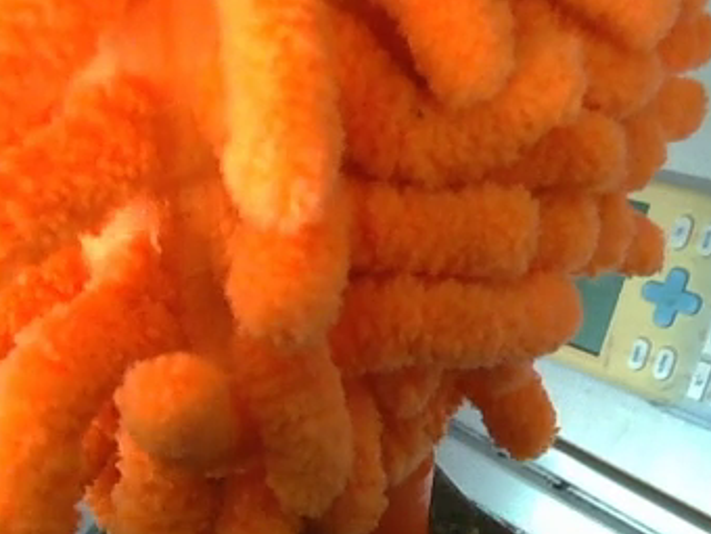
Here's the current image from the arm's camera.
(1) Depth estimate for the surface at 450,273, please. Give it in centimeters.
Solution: 7.7 centimeters
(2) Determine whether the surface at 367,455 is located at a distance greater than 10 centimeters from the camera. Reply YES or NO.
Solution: NO
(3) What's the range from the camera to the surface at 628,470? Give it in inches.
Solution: 12.7 inches
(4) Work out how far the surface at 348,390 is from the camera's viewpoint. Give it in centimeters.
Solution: 7.5 centimeters
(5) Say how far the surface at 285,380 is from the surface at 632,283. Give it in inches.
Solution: 10.6 inches
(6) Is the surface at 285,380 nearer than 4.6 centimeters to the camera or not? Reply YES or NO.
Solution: NO
